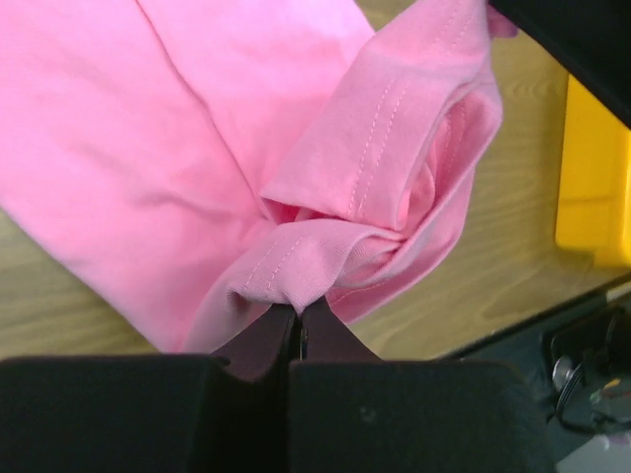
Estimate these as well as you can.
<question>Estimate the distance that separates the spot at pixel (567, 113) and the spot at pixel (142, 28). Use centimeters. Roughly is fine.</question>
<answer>35</answer>
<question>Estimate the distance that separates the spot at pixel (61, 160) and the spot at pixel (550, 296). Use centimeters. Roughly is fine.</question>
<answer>37</answer>
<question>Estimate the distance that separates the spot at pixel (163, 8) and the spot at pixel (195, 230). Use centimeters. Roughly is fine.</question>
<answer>11</answer>
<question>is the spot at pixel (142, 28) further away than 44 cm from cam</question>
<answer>No</answer>
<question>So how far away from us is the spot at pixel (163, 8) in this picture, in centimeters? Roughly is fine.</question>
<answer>20</answer>
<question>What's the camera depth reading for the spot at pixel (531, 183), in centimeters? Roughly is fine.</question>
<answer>33</answer>
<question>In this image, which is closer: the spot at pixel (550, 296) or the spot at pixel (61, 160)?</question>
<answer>spot at pixel (61, 160)</answer>
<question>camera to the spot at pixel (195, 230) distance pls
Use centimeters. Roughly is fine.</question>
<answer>20</answer>
